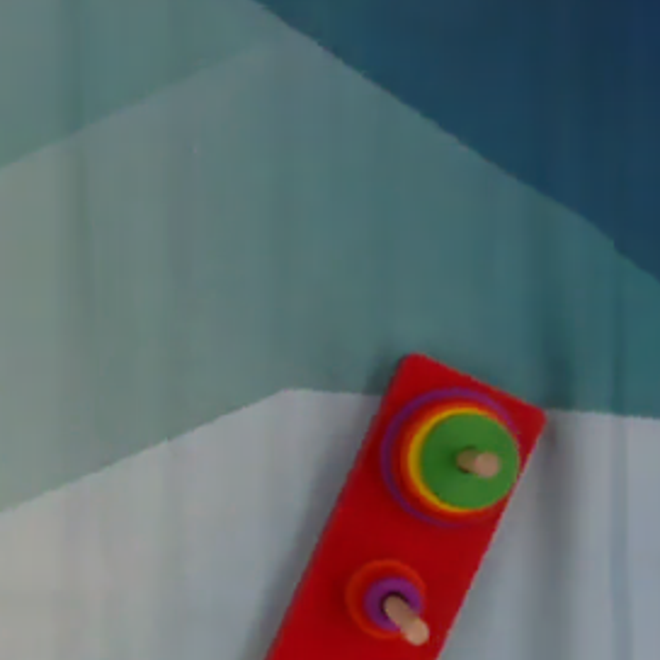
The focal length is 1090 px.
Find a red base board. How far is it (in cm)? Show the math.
Pixel: (336, 605)
Endpoints: (333, 512), (472, 576)
Apparent span = √((472 - 333)² + (576 - 512)²) = 153 px
Actual span ≈ 5.8 cm
Distance from the camera = focal length · actual span / apparent span = 1090 · 5.8 / 153 = 41.3 cm
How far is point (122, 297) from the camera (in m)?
0.42
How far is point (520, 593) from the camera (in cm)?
43.3
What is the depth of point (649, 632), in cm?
43.6
